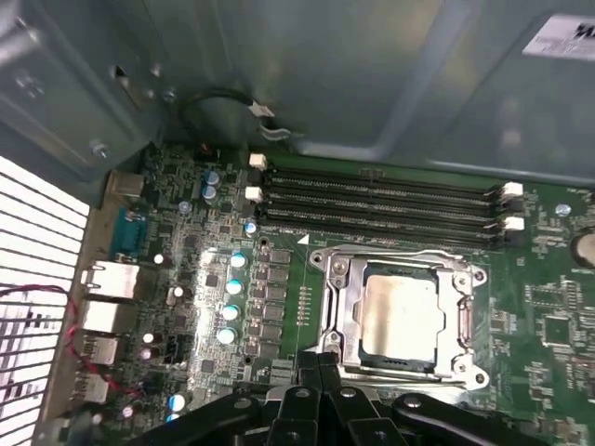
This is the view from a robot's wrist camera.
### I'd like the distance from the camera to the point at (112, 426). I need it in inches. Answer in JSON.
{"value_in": 7.5}

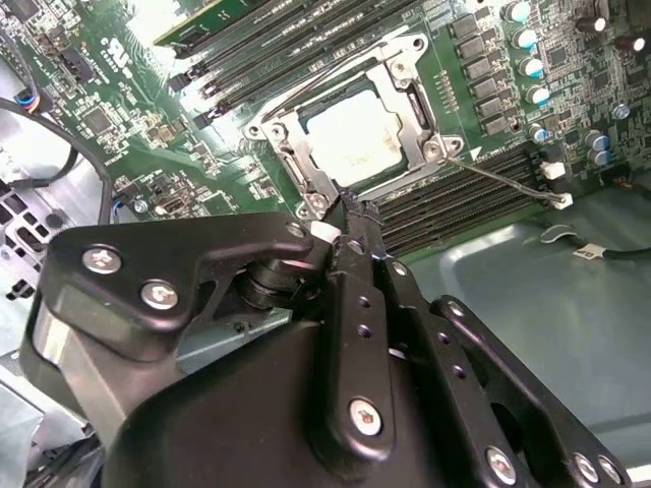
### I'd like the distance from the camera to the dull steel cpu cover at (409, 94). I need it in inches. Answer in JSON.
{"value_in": 8.0}

